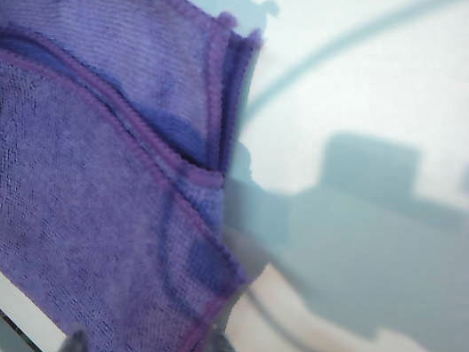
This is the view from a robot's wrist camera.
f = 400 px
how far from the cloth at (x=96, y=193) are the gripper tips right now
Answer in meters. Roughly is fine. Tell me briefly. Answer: The separation between the fingertips and the cloth at (x=96, y=193) measures 0.08 m.
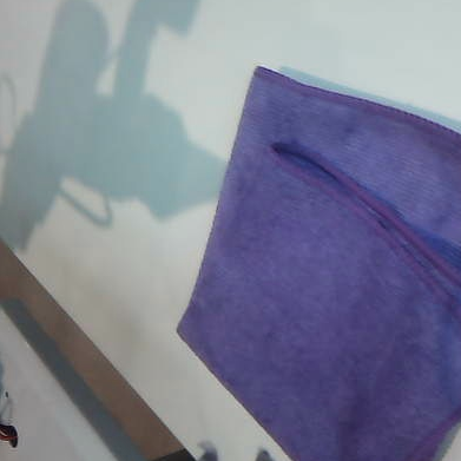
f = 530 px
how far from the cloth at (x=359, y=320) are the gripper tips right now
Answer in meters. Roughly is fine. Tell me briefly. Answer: The separation between the fingertips and the cloth at (x=359, y=320) measures 0.15 m.
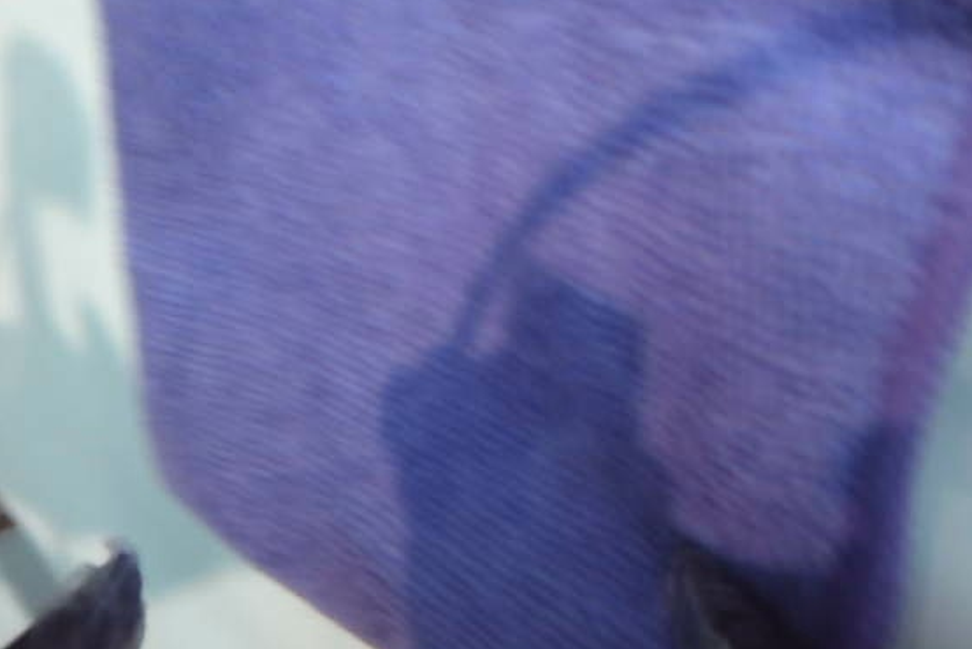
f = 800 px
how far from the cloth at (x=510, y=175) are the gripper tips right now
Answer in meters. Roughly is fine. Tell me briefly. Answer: The separation between the fingertips and the cloth at (x=510, y=175) measures 0.06 m.
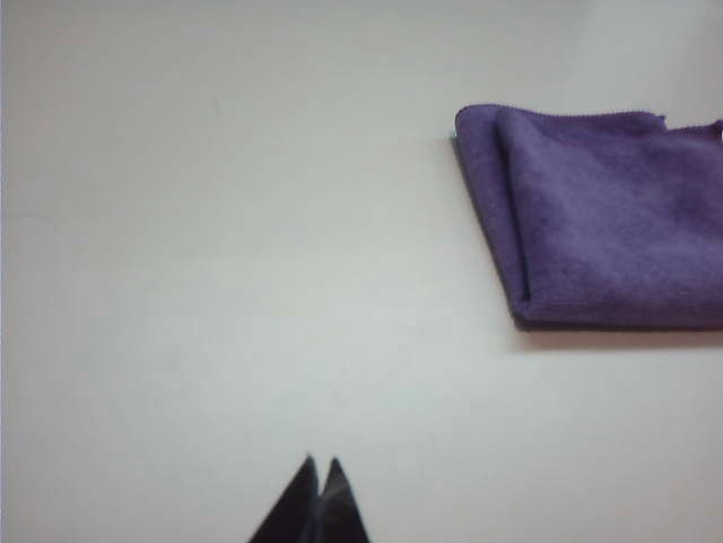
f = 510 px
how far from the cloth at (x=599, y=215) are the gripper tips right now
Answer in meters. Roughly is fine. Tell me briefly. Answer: The separation between the fingertips and the cloth at (x=599, y=215) measures 0.22 m.
